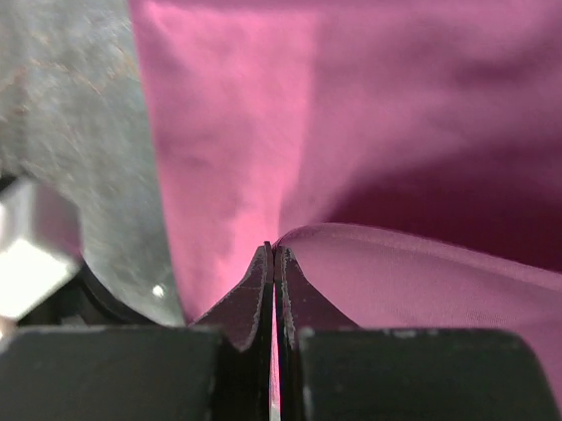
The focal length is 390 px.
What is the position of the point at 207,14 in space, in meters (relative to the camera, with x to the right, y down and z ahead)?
(-0.032, -0.087, 0.170)

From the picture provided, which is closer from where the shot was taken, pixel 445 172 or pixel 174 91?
pixel 445 172

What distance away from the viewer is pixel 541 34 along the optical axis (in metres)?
0.112

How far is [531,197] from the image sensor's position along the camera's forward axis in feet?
0.437

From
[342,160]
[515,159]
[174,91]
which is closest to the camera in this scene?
[515,159]

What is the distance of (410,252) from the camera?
15.0cm

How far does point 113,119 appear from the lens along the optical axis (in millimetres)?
242

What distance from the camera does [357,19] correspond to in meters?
0.137

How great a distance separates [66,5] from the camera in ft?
0.734

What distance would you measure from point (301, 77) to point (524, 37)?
0.250ft

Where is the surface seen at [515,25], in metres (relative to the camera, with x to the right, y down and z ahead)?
(0.070, -0.055, 0.114)

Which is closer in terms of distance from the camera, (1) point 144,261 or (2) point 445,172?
(2) point 445,172

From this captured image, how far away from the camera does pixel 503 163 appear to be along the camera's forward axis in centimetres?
13.3

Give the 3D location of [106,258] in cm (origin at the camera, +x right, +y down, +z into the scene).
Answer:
(-14.0, 3.8, 31.1)

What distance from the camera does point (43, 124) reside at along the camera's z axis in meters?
0.285

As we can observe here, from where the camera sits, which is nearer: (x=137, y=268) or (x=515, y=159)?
(x=515, y=159)

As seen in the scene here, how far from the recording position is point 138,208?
264 millimetres

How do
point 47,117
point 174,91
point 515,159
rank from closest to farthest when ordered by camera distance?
point 515,159, point 174,91, point 47,117

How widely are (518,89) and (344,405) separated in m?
0.126

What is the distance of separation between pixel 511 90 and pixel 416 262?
6.7 cm

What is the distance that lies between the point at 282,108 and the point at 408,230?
0.073 m

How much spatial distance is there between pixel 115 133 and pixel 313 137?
147mm
